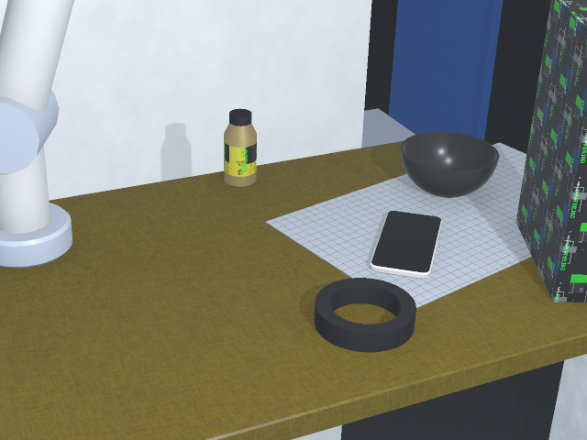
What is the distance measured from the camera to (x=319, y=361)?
0.998 meters

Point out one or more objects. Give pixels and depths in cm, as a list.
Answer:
- bowl (448,158): 139.5 cm

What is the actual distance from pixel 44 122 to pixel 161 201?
0.805 feet

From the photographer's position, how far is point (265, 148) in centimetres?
171.0

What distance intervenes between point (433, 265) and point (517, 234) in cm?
14.4

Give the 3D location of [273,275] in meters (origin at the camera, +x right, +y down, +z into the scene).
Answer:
(-0.023, 0.064, 1.143)

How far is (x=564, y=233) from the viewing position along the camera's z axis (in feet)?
3.517

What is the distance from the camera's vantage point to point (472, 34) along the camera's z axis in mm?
3018

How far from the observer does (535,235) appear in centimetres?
118.6

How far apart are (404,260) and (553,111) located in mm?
241

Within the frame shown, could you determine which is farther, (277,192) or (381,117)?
(381,117)

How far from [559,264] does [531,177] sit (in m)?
0.155

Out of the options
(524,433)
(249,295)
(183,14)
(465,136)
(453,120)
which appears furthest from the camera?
(453,120)

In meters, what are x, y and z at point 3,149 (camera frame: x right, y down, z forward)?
(-0.316, -0.076, 1.075)

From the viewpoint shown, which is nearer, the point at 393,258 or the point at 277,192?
the point at 393,258

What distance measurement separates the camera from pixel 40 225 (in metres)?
1.151

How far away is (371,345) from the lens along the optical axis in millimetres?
1009

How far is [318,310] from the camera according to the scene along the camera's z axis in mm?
1036
